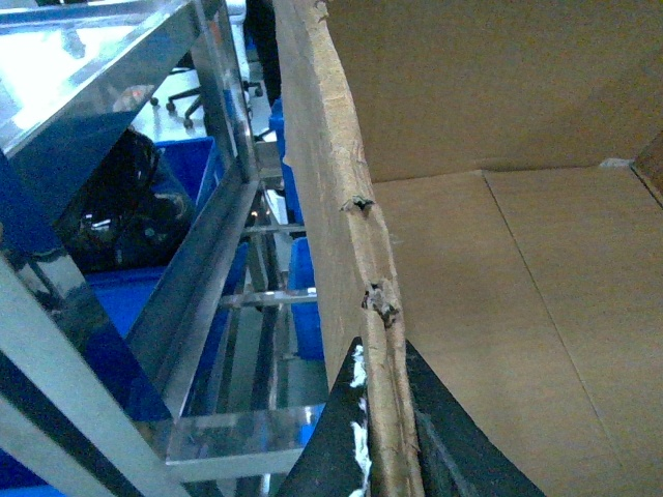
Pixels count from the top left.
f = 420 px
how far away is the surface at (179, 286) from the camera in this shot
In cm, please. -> 47.3 cm or so.
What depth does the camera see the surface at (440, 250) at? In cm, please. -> About 32.3 cm from the camera.
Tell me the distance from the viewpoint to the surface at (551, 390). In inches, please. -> Approximately 10.4 in.
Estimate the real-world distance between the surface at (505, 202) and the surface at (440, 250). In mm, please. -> Around 78 mm.
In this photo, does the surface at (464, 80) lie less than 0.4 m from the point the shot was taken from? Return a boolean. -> True
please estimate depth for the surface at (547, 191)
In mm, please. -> It's 360 mm away.
